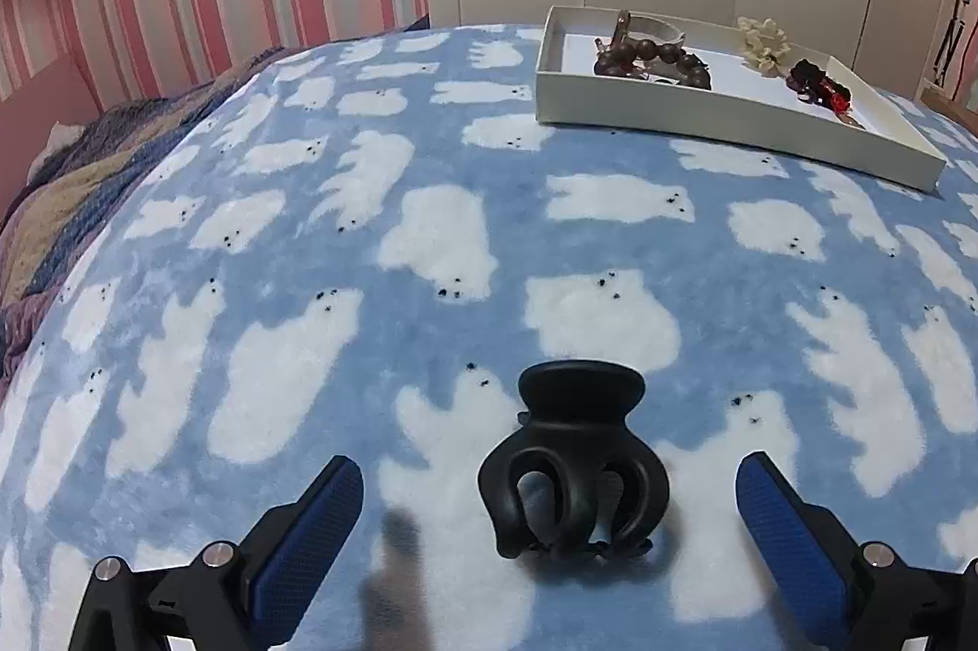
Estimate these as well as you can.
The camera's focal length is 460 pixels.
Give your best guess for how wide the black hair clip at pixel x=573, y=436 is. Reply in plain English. It measures about 0.043 m.
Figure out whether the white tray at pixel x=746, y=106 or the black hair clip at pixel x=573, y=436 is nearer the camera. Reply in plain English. The black hair clip is closest.
